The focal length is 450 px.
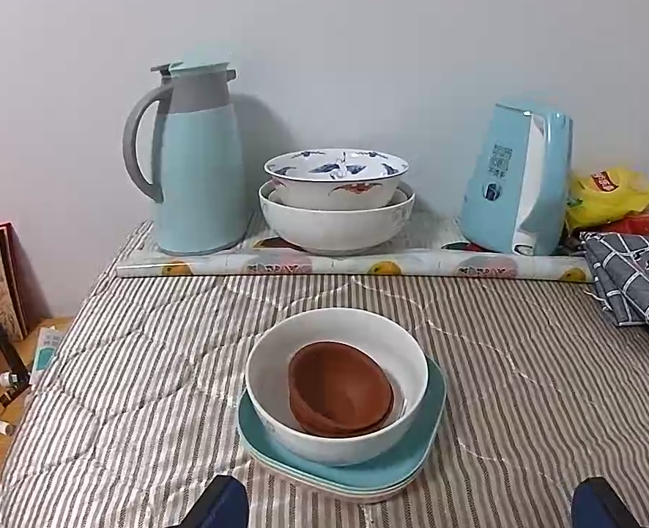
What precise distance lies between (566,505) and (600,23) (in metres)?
0.67

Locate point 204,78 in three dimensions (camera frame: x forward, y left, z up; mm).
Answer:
(491, 148, 222)

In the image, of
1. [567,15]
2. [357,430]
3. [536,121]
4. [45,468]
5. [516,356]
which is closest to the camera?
[357,430]

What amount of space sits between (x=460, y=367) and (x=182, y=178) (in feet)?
1.25

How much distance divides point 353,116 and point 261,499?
519 mm

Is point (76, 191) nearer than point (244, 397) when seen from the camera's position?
No

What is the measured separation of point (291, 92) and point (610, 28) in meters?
0.50

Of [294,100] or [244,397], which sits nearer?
[244,397]

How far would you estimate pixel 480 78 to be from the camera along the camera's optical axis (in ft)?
1.96

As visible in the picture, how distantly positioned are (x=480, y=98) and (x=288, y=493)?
0.58m

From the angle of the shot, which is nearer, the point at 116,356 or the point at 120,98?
the point at 116,356

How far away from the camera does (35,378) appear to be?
0.56 metres

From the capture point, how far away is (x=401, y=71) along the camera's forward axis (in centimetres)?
59.7

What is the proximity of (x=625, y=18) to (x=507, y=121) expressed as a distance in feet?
1.04

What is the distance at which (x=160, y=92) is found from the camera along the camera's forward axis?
0.48 m

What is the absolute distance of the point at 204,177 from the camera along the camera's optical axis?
0.53 m

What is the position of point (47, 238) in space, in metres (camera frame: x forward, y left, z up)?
(0.701, 0.498, 0.072)

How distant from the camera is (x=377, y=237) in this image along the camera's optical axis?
52.0 centimetres

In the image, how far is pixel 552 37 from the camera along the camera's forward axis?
1.824 feet

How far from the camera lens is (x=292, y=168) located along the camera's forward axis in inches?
24.25

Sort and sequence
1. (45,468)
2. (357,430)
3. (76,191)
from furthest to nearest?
1. (76,191)
2. (45,468)
3. (357,430)

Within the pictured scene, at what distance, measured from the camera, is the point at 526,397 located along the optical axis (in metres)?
0.36

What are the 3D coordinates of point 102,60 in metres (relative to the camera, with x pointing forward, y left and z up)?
(0.574, 0.343, 0.319)
